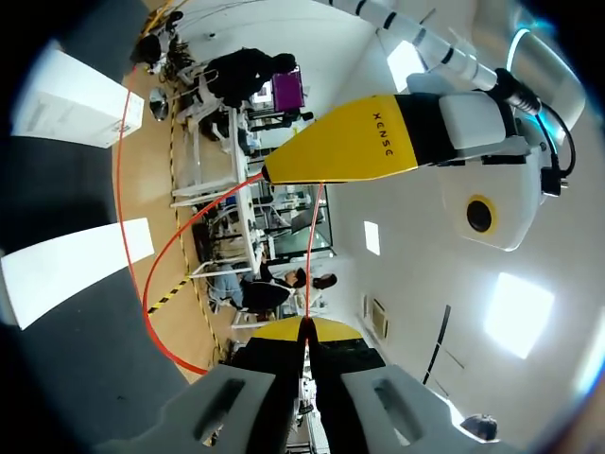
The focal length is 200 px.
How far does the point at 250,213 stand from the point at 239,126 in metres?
0.844

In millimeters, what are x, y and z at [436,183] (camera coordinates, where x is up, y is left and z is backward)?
(505, -1340, -1723)

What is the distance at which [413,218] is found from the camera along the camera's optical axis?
2.259m

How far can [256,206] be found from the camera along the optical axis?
2.846 m

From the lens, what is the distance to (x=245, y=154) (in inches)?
72.96

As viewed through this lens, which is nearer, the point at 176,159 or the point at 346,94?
the point at 176,159

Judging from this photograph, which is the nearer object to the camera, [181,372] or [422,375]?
[181,372]

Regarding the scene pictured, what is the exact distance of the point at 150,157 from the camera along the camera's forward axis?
4.024ft

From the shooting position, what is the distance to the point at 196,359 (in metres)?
1.394

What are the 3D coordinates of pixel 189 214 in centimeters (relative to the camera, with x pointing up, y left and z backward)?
(19.4, 132.4, -195.7)

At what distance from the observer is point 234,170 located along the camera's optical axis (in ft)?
5.325

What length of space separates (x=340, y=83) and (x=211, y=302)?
4660 mm

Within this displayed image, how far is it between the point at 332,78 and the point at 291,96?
216.0 cm

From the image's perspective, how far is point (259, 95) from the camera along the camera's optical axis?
6.274ft

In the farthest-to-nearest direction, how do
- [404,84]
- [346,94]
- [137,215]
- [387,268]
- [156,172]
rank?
[346,94] > [387,268] > [404,84] > [156,172] > [137,215]

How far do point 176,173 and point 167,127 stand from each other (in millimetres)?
517

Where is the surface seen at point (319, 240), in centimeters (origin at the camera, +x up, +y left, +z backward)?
(-28.4, -35.7, -620.4)

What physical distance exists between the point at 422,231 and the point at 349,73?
3.292m

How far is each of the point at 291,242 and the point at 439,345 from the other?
5021mm

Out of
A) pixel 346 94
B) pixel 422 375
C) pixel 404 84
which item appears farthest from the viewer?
pixel 346 94

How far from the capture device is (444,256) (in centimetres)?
172.2

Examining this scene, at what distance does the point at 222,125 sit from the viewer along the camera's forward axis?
2524 mm
